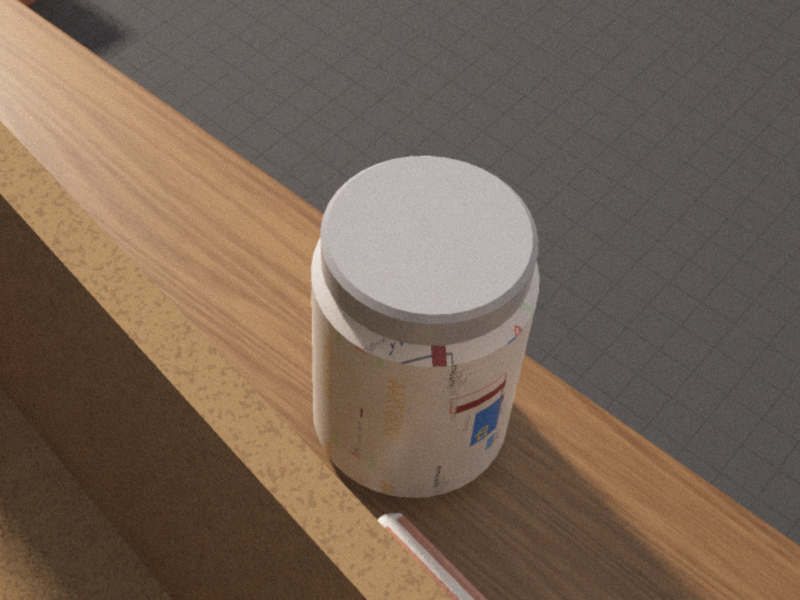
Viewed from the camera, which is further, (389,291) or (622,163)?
(622,163)

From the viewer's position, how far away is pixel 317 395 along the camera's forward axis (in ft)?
1.381

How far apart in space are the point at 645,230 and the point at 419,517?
3.264 feet

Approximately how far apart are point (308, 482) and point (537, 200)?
1171mm

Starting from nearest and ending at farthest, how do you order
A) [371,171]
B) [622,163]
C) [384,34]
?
[371,171]
[622,163]
[384,34]

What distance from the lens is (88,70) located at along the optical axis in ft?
1.844

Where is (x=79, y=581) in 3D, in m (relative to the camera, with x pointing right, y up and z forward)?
(-0.108, -0.095, 0.409)

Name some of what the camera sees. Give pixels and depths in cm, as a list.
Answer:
- jar (420, 322): 35.1 cm

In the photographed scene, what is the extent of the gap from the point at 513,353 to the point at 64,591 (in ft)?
0.561

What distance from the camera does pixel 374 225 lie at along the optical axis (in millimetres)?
370

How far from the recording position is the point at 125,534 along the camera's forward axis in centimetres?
41.0

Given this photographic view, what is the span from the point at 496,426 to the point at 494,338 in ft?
0.189

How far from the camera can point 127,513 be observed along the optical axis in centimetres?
38.6

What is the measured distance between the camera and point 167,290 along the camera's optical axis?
48.8 cm

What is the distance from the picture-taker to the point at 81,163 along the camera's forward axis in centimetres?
52.7

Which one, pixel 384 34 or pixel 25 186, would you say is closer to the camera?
pixel 25 186

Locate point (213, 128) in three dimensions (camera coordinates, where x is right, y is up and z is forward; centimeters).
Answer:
(-22.2, 20.4, 143.9)

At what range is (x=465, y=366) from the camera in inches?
14.46
